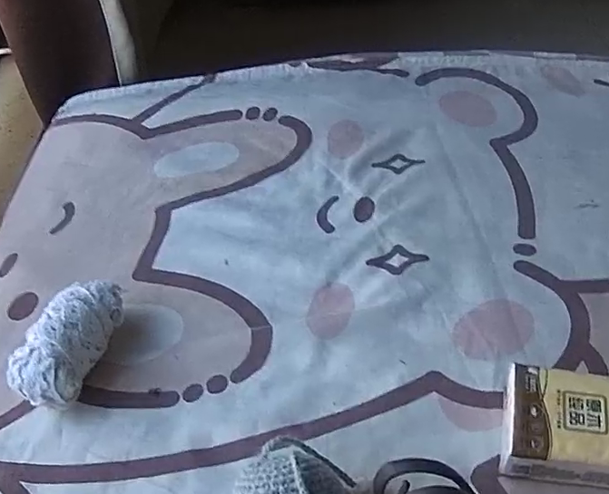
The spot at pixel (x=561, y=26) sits 104 cm from the camera.
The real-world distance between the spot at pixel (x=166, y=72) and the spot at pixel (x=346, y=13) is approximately 31 cm.
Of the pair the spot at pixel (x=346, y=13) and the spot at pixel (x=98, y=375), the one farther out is the spot at pixel (x=346, y=13).
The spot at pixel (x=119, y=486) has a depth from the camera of 33 cm.
